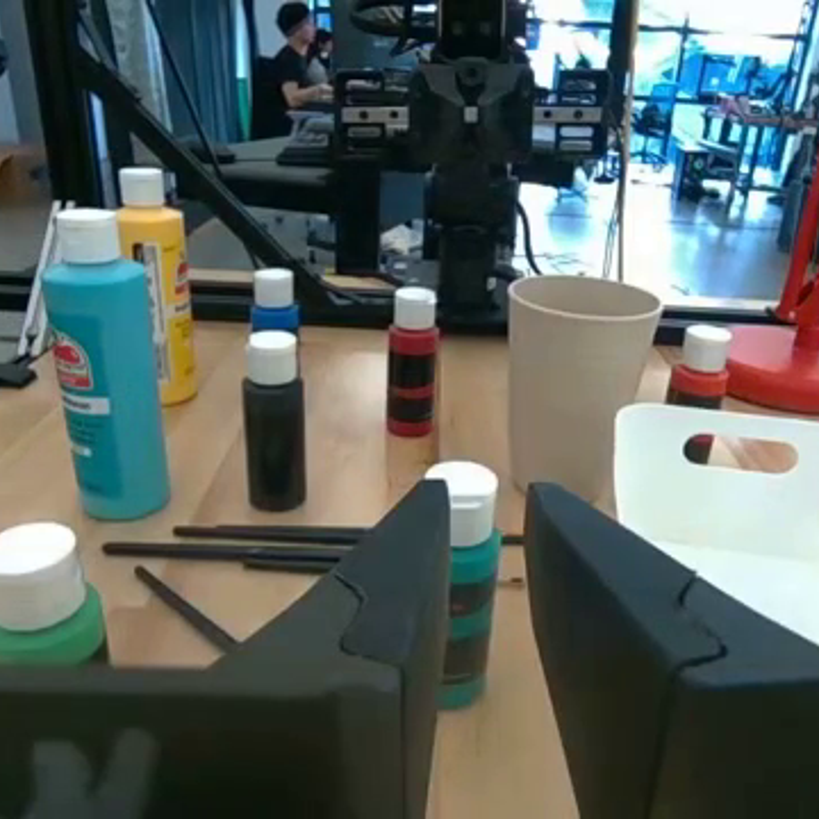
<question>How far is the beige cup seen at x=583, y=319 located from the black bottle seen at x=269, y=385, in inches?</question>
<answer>About 6.8 in</answer>
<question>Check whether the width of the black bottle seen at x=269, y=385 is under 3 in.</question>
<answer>Yes</answer>
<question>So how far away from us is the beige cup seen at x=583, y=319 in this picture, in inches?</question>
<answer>About 15.8 in</answer>
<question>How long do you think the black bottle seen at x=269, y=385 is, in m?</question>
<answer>About 0.102 m</answer>
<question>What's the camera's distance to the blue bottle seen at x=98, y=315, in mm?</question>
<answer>About 351 mm</answer>
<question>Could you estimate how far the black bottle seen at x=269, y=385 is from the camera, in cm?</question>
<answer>About 39.0 cm</answer>
